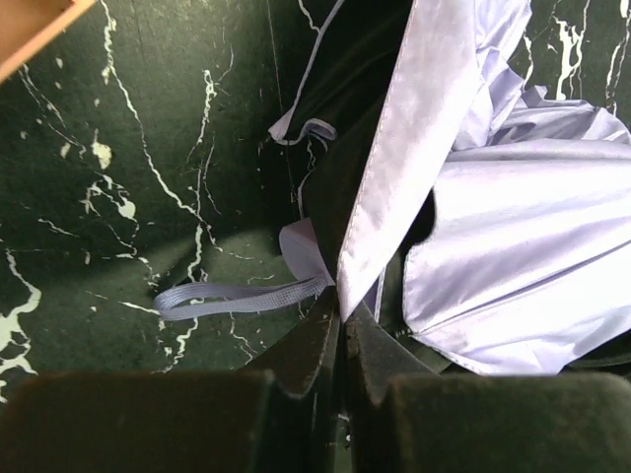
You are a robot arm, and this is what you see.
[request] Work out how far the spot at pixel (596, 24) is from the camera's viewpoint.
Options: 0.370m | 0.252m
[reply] 0.252m
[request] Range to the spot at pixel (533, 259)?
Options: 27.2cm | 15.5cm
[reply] 15.5cm
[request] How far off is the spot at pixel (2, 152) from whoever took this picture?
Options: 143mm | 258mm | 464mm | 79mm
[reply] 143mm
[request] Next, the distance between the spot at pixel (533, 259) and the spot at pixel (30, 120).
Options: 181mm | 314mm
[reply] 181mm
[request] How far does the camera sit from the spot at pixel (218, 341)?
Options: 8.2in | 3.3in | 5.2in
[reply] 8.2in
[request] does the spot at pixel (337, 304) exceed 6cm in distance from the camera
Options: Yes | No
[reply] Yes
